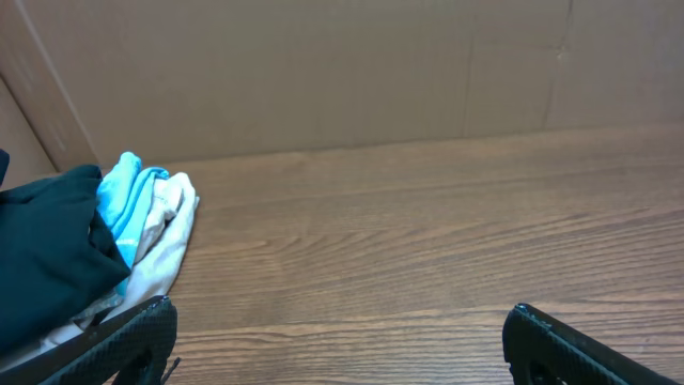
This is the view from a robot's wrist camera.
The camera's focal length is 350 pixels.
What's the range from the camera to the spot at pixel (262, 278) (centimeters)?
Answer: 34.9 centimeters
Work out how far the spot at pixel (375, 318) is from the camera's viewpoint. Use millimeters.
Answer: 296 millimeters
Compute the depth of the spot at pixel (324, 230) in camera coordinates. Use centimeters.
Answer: 41.2 centimeters
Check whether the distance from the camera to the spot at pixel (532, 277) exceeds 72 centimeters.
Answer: no
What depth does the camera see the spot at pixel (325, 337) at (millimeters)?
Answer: 283 millimeters
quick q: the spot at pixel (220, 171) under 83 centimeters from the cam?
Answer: yes
